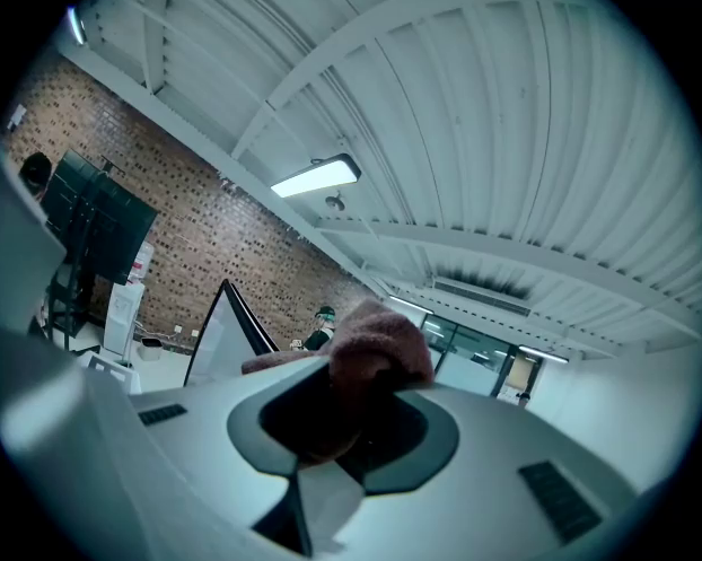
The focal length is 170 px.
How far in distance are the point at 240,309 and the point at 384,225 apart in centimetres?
199.2

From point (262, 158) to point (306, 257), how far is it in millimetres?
1656

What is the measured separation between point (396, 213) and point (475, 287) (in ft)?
4.734

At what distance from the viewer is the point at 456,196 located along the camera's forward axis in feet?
3.772

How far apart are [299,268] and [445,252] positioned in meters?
2.215

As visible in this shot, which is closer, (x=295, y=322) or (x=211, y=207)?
(x=211, y=207)

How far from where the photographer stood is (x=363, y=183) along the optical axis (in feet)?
5.008

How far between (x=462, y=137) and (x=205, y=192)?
248.1cm

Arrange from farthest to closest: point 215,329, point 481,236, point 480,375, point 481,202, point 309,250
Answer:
point 480,375
point 309,250
point 481,236
point 481,202
point 215,329

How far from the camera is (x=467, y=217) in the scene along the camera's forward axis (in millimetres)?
1274

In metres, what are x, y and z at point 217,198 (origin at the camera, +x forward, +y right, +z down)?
(1.610, -1.608, -0.992)

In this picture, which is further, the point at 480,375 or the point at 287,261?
the point at 480,375

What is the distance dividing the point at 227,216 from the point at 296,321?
2.101m

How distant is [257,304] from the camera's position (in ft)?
7.949

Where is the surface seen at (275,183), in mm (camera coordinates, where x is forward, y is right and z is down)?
(1449, -729, -950)

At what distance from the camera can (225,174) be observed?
1572 millimetres

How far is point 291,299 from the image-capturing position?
113.14 inches

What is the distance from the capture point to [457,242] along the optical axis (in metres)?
1.460

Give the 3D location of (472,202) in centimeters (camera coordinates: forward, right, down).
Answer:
(111.2, 95.1, -59.9)

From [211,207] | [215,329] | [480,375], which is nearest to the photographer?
[215,329]

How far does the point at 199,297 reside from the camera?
1.755 meters

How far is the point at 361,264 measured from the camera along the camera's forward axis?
12.586 feet

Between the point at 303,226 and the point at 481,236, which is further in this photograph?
the point at 303,226
